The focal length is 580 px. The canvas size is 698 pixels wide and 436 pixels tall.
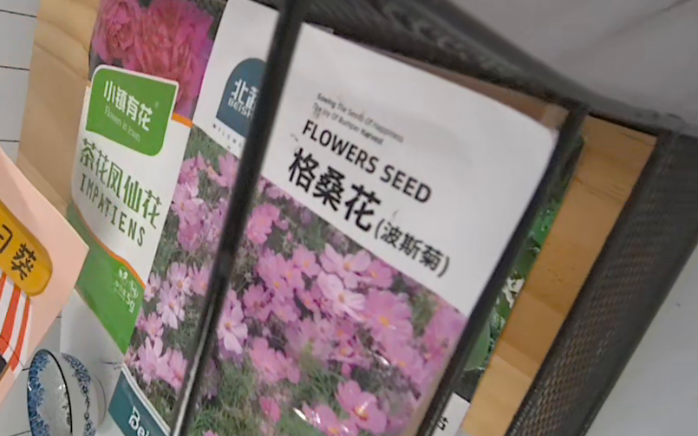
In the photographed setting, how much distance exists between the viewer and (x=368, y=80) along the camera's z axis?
0.164 metres

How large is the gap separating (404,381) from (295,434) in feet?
0.137

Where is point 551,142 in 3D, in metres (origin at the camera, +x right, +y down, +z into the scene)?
(0.040, -0.015, 0.140)

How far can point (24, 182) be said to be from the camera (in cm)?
22.1

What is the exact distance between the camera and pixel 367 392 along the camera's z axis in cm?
16.8

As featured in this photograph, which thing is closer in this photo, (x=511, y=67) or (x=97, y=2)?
(x=511, y=67)

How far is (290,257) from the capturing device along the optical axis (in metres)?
0.184

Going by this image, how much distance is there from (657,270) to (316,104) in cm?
15.7

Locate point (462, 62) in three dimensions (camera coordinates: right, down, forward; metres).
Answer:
(0.023, -0.032, 0.140)

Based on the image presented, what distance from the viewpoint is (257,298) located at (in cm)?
19.1

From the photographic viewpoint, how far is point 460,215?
0.151 m

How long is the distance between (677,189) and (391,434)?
12.8cm

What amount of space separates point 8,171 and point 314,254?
0.145 meters

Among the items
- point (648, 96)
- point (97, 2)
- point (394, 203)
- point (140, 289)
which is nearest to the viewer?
point (394, 203)

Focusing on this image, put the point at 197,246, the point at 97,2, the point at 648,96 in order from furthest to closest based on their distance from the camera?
the point at 648,96
the point at 97,2
the point at 197,246

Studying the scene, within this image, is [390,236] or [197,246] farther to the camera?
[197,246]

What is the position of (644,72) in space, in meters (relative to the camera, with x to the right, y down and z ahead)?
(0.117, -0.057, 0.289)

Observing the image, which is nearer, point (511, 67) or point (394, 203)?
point (511, 67)

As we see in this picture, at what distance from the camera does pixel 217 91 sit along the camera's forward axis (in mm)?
200

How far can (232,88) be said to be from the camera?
0.639 feet

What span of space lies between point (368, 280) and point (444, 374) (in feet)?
0.094

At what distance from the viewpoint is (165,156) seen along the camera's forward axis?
223 mm
